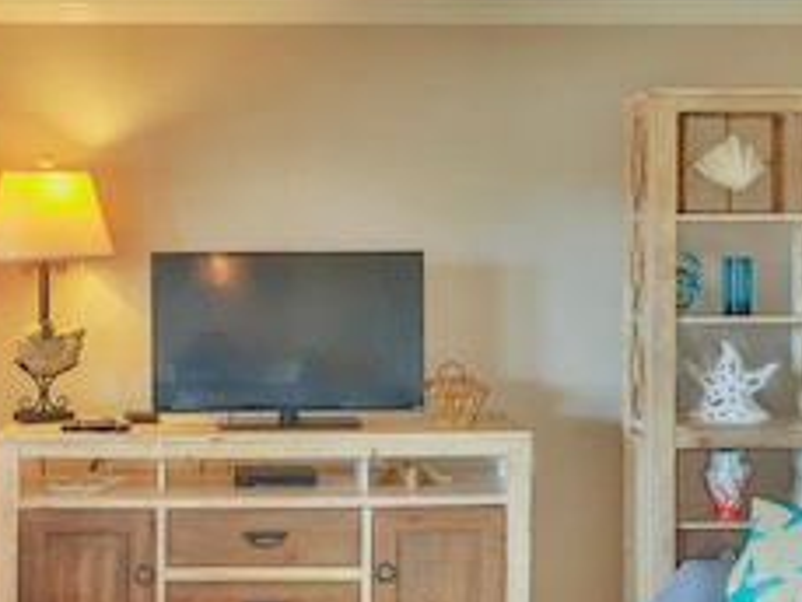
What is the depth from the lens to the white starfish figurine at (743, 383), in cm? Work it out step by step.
Edge pixels: (730, 340), (730, 426)
True size across the view ~ 27.4 cm
Size in the image = 426 - 340 = 86 px
Focal length ~ 1770 px
Depth = focal length * true size / size in the image = 1770 * 27.4 / 86 = 563.9 cm
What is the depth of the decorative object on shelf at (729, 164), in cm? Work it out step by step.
Edge pixels: (713, 185), (754, 144)
True size across the view ~ 18.3 cm
Size in the image = sqrt((754 - 713)**2 + (185 - 144)**2) = 58 px
Depth = focal length * true size / size in the image = 1770 * 18.3 / 58 = 558.5 cm
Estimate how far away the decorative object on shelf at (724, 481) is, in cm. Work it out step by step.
Edge pixels: (727, 448), (727, 522)
True size across the view ~ 24.0 cm
Size in the image = 522 - 448 = 74 px
Depth = focal length * true size / size in the image = 1770 * 24.0 / 74 = 574.1 cm
